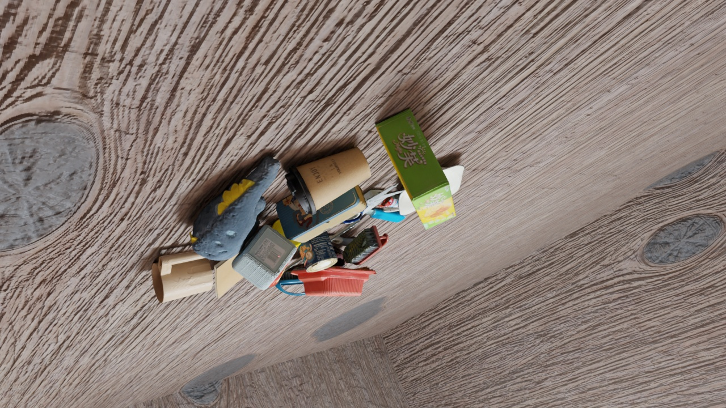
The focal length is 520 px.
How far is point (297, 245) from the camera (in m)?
1.139
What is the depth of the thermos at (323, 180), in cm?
91.5
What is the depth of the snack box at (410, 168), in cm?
94.7
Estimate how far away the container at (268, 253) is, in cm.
101.6
